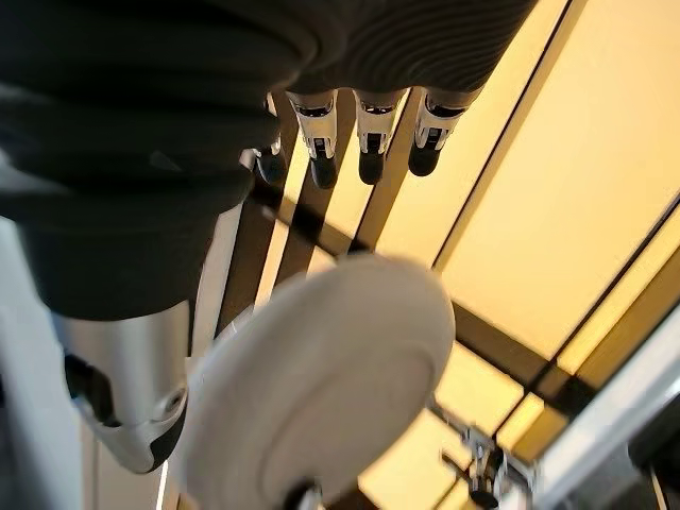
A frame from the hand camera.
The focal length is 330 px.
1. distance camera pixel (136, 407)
0.081 meters
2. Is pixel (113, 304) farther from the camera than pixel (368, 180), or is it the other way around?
Pixel (368, 180)
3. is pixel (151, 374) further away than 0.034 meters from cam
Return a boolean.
True
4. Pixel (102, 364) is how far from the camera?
0.073 meters
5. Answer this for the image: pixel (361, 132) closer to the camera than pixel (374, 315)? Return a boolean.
True
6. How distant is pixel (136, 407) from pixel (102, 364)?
0.015 meters
